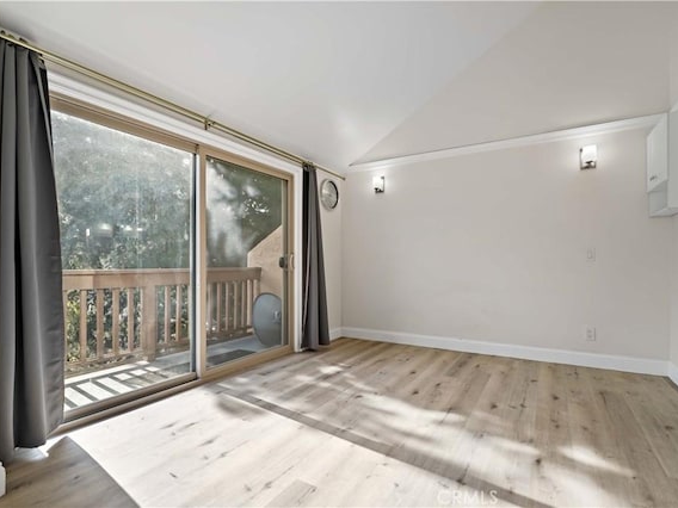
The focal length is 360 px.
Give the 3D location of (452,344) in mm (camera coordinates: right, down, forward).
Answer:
(1282, 1015, 4043)

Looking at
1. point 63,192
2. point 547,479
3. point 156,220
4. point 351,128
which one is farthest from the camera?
point 351,128

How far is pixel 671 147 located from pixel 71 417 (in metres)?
4.49

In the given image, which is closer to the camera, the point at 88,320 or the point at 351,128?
the point at 88,320

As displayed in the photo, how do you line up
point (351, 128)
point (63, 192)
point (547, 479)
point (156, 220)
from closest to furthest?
point (547, 479), point (63, 192), point (156, 220), point (351, 128)

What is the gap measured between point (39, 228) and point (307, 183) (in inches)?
103

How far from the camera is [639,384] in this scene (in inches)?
115

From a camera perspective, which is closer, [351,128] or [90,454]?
[90,454]

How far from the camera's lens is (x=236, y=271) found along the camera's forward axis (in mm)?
3313

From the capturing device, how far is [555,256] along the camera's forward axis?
139 inches

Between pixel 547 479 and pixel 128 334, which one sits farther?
pixel 128 334

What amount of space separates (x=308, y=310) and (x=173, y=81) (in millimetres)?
2546

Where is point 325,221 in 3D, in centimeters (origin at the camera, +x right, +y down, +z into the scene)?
(-17, -41, 453)

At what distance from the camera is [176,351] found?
2824mm

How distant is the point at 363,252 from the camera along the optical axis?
4692 millimetres

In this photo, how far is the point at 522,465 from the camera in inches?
69.3

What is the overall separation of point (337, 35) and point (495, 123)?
6.56 ft

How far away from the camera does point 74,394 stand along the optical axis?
7.26 feet

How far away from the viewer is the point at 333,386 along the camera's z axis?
9.43ft

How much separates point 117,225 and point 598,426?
3.32 metres

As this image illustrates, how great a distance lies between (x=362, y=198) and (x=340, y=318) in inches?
64.1

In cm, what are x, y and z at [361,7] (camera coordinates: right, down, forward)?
(15, -170, 248)

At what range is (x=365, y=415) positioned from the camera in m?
2.34
